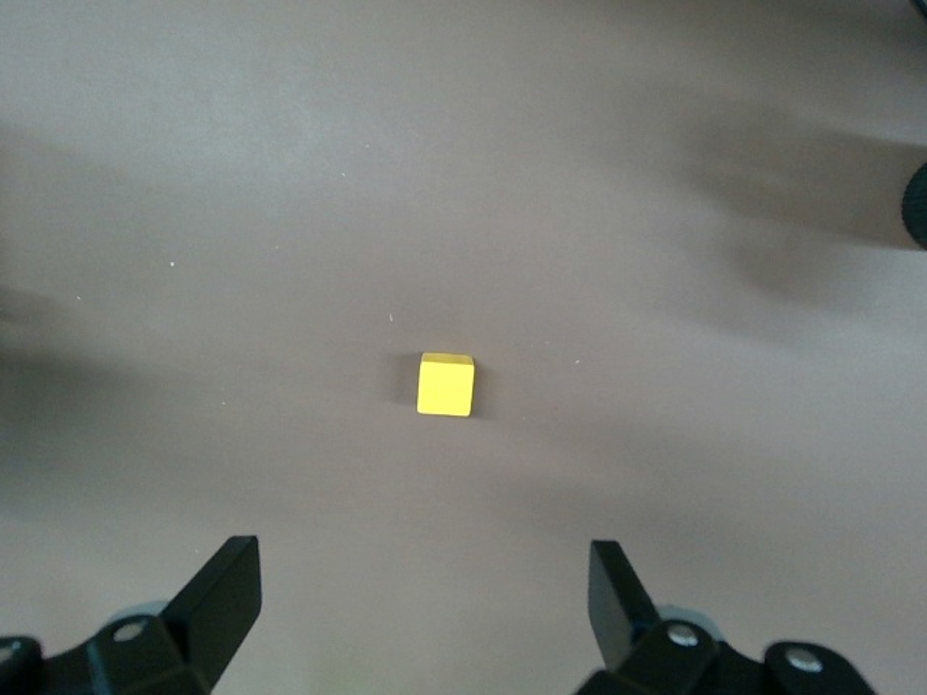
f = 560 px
> Does the extended centerline of the gripper come within 1 in of the block? Yes or no?
yes
> Looking down the gripper's axis, how far ahead of the tips is the block?
14.2 in
